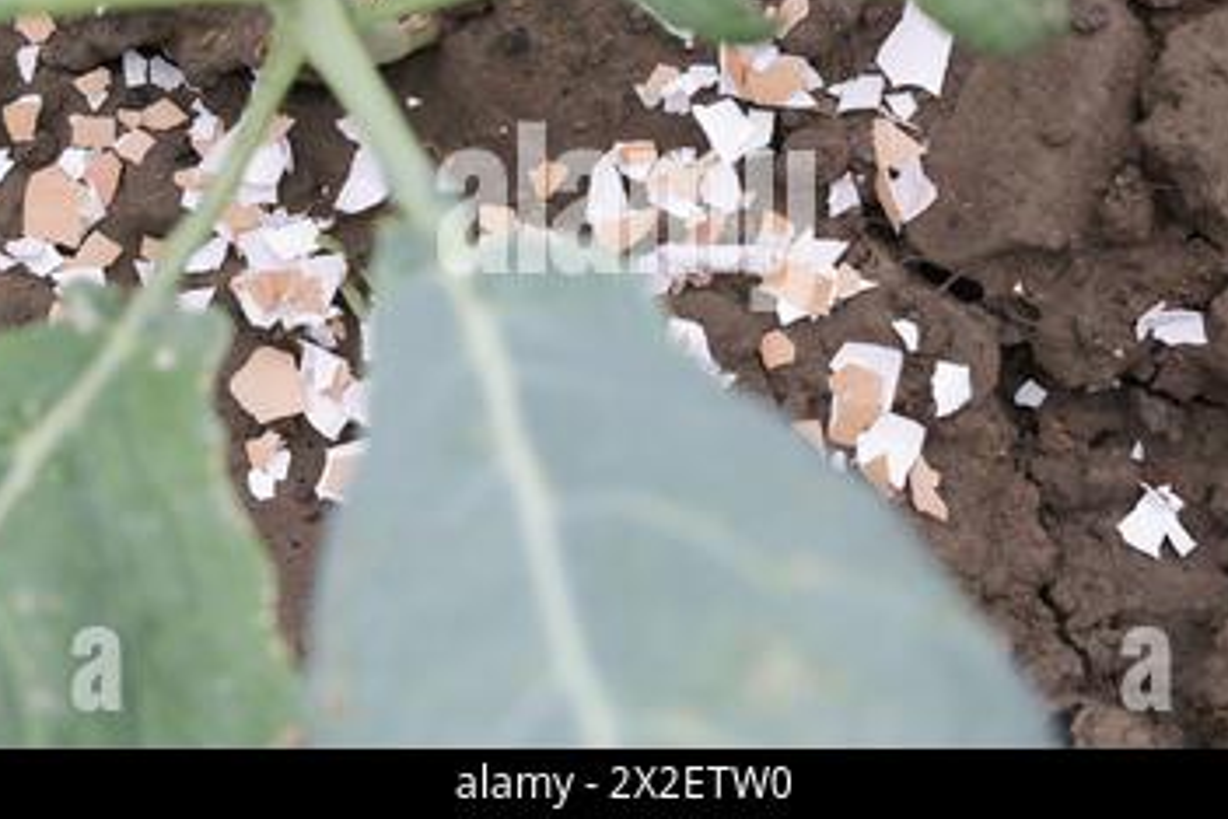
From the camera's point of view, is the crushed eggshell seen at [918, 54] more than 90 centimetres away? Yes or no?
No.
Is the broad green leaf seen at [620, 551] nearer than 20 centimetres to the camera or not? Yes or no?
No.
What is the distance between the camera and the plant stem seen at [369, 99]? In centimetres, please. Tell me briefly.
The plant stem seen at [369, 99] sits about 57.0 centimetres away.
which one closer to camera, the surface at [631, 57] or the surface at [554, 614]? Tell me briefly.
Looks like the surface at [554, 614].
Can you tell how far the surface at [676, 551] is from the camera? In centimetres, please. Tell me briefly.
About 48.6 centimetres from the camera.
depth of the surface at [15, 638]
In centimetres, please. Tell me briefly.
Close to 53.7 centimetres.
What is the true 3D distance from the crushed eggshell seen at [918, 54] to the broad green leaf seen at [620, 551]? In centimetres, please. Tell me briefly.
Approximately 24.5 centimetres.
